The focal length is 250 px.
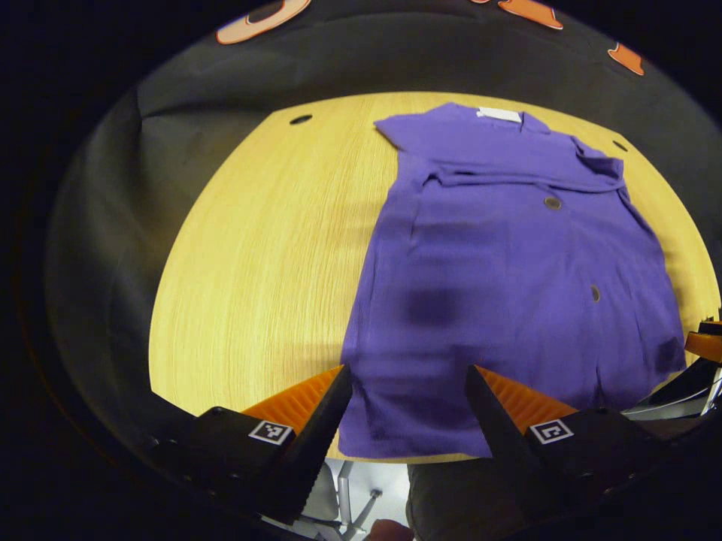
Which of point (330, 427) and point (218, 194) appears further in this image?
point (218, 194)

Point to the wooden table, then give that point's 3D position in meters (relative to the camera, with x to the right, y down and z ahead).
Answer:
(264,249), at (-0.119, -0.030, 0.278)

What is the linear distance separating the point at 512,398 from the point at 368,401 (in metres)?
0.115

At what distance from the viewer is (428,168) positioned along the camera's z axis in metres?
0.283

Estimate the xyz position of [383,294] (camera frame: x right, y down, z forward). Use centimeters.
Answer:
(2.0, 2.4, 20.9)

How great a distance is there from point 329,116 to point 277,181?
26.3 centimetres

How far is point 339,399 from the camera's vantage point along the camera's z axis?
121 millimetres

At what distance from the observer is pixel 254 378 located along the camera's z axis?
0.206 meters

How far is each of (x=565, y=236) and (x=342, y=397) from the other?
0.934 feet

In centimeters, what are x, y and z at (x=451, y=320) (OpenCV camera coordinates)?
(7.4, 4.7, 18.5)

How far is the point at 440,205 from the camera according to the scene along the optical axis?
249mm

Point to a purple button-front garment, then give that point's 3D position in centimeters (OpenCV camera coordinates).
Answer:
[512,270], at (14.1, 0.0, 19.3)

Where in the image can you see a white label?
(499,114)

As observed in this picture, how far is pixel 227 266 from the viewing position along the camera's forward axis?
0.923 feet

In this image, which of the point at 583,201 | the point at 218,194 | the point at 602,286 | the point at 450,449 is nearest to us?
the point at 450,449

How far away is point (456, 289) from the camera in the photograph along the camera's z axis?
19.7 centimetres

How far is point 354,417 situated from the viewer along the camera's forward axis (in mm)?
160

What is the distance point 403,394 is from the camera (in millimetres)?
163

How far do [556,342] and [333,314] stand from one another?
0.208 meters

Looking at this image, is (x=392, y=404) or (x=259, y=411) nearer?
(x=259, y=411)
